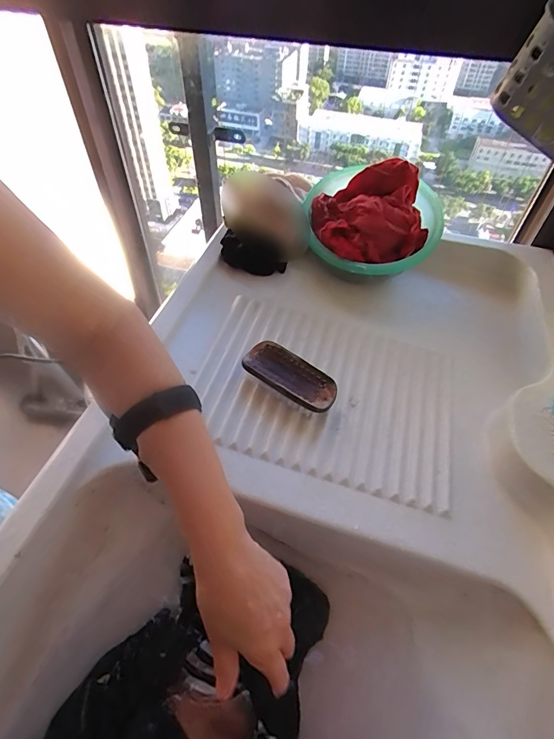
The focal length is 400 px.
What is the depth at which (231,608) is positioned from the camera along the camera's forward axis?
0.952ft

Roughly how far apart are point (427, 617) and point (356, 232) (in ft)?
1.713

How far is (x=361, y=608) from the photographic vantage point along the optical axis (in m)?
0.466

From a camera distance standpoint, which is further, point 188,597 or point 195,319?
point 195,319

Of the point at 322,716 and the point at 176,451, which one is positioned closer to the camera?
the point at 176,451

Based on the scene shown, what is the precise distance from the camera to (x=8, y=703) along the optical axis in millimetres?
371

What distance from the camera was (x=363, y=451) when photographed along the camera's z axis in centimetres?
47.4

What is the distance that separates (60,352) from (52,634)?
31.7cm

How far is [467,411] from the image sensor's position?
52.5cm

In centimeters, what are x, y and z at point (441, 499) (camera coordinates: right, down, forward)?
(18.4, 14.6, 44.7)

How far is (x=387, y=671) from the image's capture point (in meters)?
0.437

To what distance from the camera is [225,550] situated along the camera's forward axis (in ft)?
0.979

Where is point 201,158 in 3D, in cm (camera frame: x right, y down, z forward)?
(-17.5, -49.1, 92.5)

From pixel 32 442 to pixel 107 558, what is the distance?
106.1 cm

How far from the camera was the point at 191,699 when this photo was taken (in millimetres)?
396

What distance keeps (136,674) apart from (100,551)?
130 millimetres

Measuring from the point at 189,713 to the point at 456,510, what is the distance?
34.1cm

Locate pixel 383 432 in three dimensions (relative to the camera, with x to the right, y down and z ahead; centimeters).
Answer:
(13.2, 7.8, 49.5)

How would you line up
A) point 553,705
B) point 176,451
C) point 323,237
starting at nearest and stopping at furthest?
point 176,451
point 553,705
point 323,237

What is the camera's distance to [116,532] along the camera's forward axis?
1.555 ft

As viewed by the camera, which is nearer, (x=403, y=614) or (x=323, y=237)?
(x=403, y=614)

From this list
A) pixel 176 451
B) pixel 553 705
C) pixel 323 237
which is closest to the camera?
pixel 176 451

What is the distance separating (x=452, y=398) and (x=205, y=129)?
773 mm
